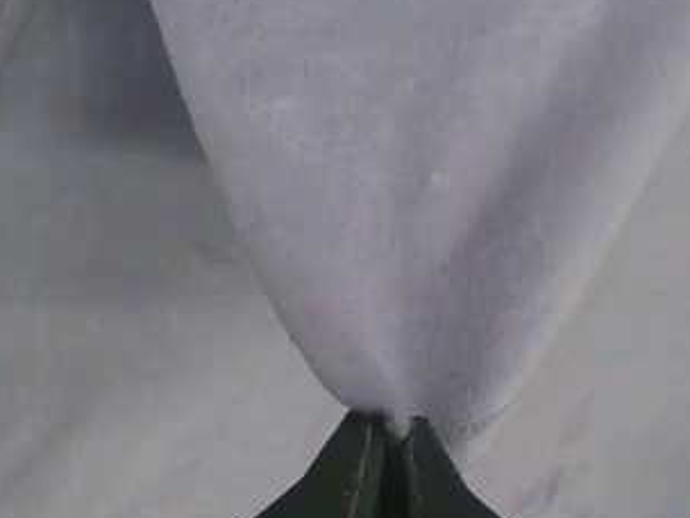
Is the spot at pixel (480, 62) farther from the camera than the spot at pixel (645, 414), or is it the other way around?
spot at pixel (645, 414)
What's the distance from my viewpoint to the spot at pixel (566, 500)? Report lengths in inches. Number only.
14.1
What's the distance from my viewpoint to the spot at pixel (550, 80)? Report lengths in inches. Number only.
8.0
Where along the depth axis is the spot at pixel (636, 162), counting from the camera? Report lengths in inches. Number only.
8.3
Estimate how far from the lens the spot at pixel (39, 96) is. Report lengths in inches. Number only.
7.6
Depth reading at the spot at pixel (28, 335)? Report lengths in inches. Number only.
8.7
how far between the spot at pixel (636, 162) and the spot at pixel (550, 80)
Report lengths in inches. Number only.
1.2
